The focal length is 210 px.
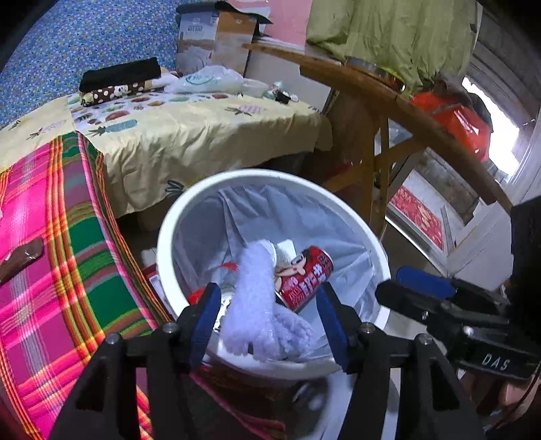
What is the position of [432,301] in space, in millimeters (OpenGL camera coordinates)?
(96, -39, -88)

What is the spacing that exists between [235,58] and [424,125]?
116.7 centimetres

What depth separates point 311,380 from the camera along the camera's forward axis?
0.184 m

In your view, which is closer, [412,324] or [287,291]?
[287,291]

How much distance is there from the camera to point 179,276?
158mm

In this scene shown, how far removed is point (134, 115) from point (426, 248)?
1.555 metres

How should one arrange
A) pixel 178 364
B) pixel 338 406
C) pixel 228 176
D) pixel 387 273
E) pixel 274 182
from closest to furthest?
pixel 178 364 < pixel 338 406 < pixel 387 273 < pixel 228 176 < pixel 274 182

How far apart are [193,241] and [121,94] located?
0.956m

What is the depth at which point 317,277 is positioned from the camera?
9.62 inches

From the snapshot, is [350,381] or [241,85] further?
[241,85]

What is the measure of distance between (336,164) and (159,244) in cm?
108.6

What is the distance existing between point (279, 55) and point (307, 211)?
0.362 m

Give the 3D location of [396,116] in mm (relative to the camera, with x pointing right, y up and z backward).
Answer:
(306, 278, -370)

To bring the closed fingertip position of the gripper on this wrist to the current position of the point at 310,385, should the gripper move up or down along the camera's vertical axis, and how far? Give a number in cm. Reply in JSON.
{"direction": "down", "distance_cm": 13.3}

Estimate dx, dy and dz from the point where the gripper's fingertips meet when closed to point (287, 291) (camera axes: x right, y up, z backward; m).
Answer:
(0.023, -0.031, -0.099)

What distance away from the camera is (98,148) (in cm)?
34.6

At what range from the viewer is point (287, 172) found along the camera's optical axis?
42.18 inches

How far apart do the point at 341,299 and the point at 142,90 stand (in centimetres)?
113.0

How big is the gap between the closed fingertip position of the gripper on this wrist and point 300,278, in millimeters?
115

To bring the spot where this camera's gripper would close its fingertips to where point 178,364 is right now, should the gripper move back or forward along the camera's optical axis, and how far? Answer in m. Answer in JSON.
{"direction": "back", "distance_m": 0.070}

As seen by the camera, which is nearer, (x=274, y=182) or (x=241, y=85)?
(x=274, y=182)

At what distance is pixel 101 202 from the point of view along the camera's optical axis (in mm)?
202

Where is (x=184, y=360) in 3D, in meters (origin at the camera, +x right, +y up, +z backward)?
(-0.030, -0.047, -0.062)

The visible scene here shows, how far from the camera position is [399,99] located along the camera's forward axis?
9.58 inches

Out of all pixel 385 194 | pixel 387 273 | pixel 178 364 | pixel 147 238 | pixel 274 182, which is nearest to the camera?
pixel 178 364

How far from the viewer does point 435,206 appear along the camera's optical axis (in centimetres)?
200.1

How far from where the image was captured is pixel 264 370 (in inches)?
4.51
